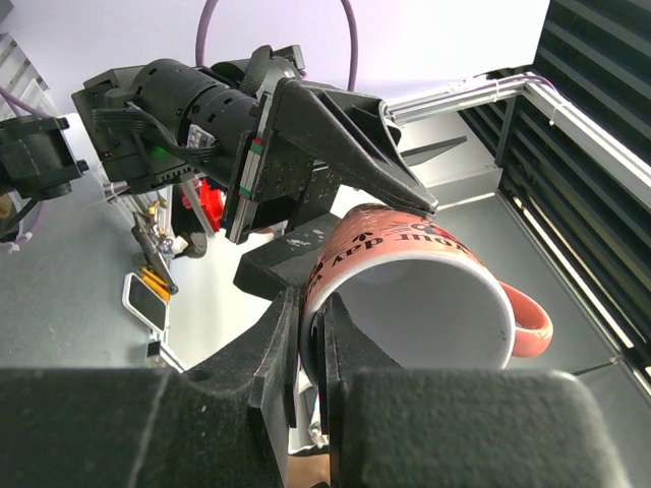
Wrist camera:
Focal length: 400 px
Operator: Need the camera-distance difference: the surface at (445, 179) minus the surface at (481, 385).
Robot: About 346.3 centimetres
Operator: Report the point-to-point distance between the surface at (271, 208) and the surface at (86, 261).
Robot: About 59.9 centimetres
Operator: How far off is the surface at (86, 261) from whoever took this picture?
Robot: About 67.9 centimetres
Operator: What's the camera's distance to the surface at (232, 48)?
Robot: About 72.2 centimetres
Operator: What's the distance from my viewpoint to the surface at (630, 54)?
Robot: About 222.4 centimetres
Operator: does the surface at (271, 208) sit further than 10 centimetres away from the lens
Answer yes or no.
Robot: Yes
